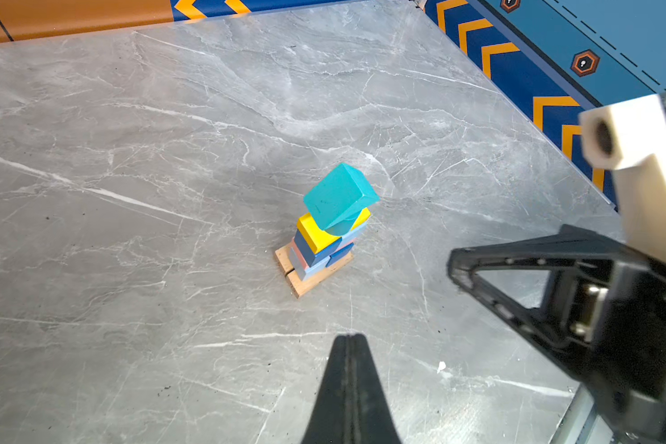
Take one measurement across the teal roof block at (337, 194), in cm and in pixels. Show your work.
Actual size ≈ 3.3 cm
Edges: (326, 175), (351, 216)
Size in the image = √((351 - 326)² + (216 - 175)²) = 48 px
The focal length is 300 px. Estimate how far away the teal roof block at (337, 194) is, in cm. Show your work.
Depth = focal length · actual size / size in the image = 300 · 3.3 / 48 = 20.6 cm
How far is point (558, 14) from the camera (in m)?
0.59
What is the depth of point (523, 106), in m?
0.69
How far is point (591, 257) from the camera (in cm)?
15.0
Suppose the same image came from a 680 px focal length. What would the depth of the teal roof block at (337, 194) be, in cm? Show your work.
Depth = focal length · actual size / size in the image = 680 · 3.3 / 48 = 46.8 cm
